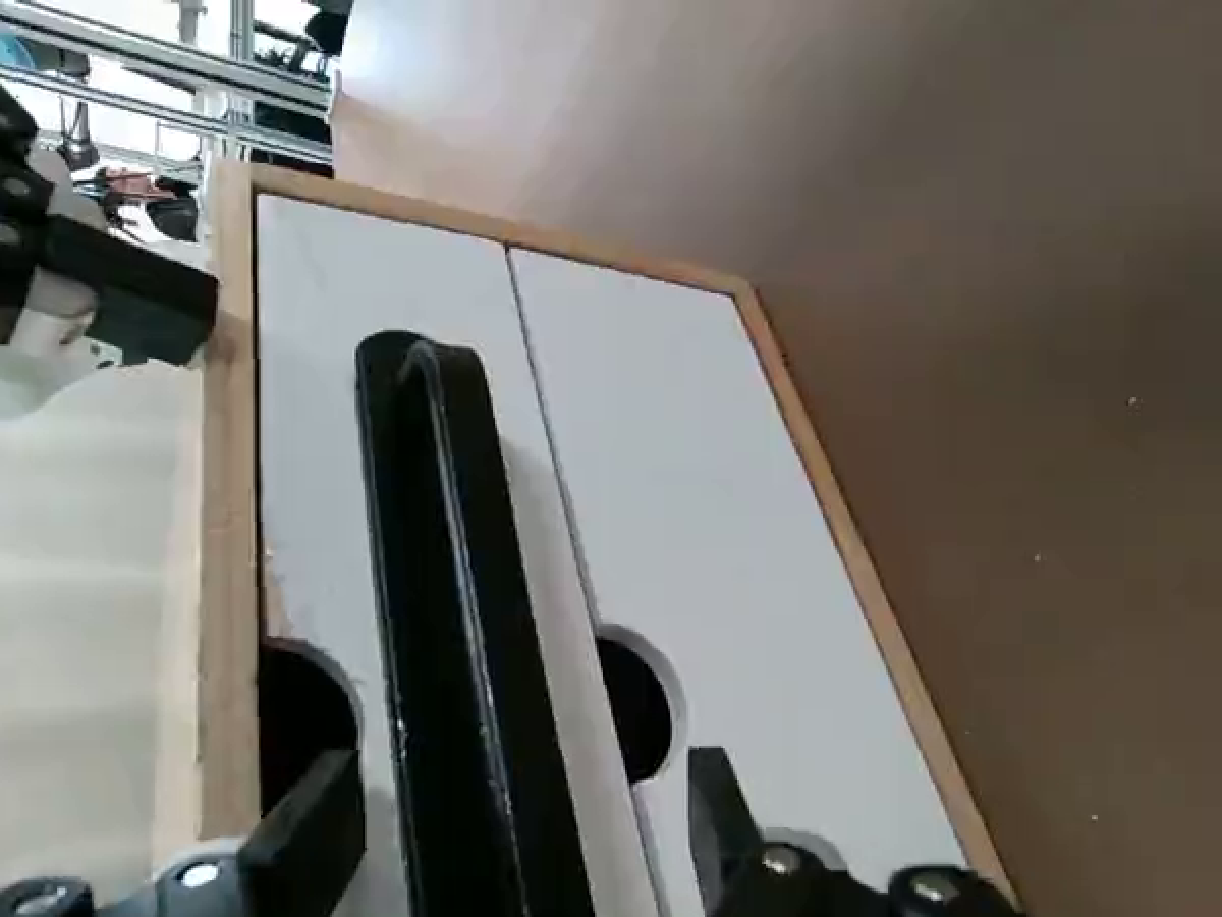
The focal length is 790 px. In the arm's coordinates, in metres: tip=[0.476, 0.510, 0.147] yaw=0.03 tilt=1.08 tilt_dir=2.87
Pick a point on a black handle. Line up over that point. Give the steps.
Black handle: pixel (451, 675)
Where the gripper would land: (529, 768)
Gap right in the image ≈ -0.016 m
Gap up in the image ≈ 0.018 m
Image right, in the arm's axes = (cos(yaw), sin(yaw)) = (cos(0.03), sin(0.03)) = (1.000, 0.030)
Image up, in the arm's axes = (-sin(yaw), cos(yaw)) = (-0.030, 1.000)
Move = gap right × image right + gap up × image up = -0.016 × (1.000, 0.030) + 0.018 × (-0.030, 1.000) = (-0.017, 0.018) m
Goal = tip + move = (0.476, 0.510) + (-0.017, 0.018) = (0.459, 0.528) m
Length of the move = √((-0.017)² + 0.018²) = 0.025 m
Lined up before moving (within 0.02 m)? 0.025 ≥ 0.02, so no
